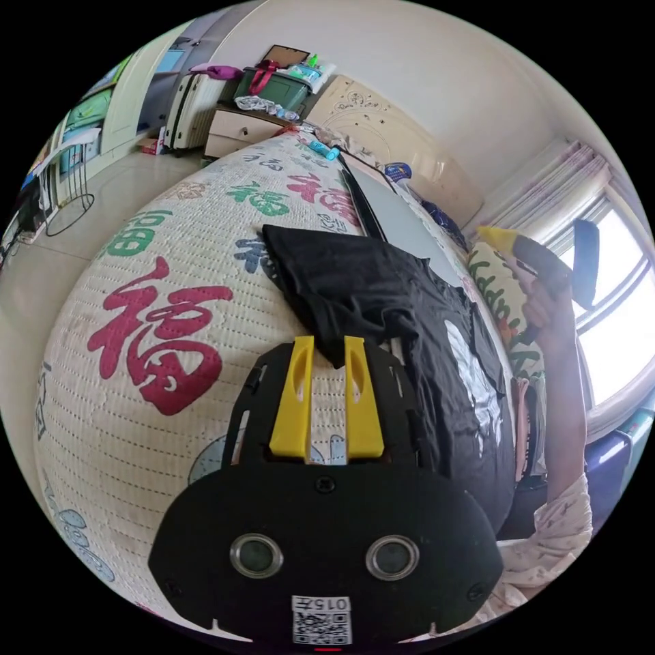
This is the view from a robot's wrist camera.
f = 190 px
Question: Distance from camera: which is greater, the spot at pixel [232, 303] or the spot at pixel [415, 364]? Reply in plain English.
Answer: The spot at pixel [415, 364] is the farther one.

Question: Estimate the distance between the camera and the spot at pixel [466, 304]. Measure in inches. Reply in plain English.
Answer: 23.7 in or so.

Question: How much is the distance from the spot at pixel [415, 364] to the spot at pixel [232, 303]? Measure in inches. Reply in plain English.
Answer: That's roughly 10.6 in.

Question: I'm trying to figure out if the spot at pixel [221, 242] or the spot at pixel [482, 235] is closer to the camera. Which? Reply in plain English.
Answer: The spot at pixel [221, 242] is closer.

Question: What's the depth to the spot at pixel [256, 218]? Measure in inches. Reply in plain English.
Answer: Estimated at 11.0 in.

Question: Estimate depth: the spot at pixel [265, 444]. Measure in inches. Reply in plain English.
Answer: The spot at pixel [265, 444] sits about 2.4 in away.

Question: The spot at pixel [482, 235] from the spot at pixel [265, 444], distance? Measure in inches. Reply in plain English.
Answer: Best guess: 114.4 in.

